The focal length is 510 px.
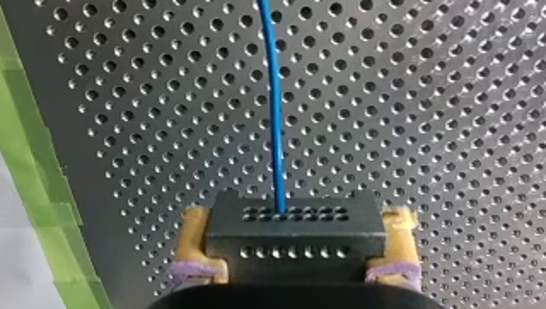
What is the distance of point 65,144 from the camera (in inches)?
15.80

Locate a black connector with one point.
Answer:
(294, 215)

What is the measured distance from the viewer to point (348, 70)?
36.2cm

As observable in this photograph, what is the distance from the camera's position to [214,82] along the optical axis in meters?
0.369

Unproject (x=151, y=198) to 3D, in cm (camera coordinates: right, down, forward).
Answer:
(-10.1, 3.7, 42.9)

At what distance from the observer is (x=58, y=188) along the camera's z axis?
425mm

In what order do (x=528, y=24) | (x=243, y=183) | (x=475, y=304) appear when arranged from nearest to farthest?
(x=528, y=24)
(x=243, y=183)
(x=475, y=304)

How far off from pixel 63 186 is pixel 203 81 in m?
0.152

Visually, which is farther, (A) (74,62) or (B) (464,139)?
(B) (464,139)

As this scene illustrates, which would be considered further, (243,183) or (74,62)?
(243,183)

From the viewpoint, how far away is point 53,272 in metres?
0.479

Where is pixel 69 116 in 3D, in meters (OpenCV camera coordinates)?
(-0.151, -0.028, 0.388)

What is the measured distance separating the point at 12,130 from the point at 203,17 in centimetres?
17.5

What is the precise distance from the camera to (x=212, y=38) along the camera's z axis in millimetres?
351

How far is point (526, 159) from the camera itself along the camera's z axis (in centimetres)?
40.4

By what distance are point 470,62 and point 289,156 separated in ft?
0.491

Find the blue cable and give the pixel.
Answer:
[275, 89]

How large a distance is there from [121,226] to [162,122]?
0.374ft

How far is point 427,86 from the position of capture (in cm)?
36.8
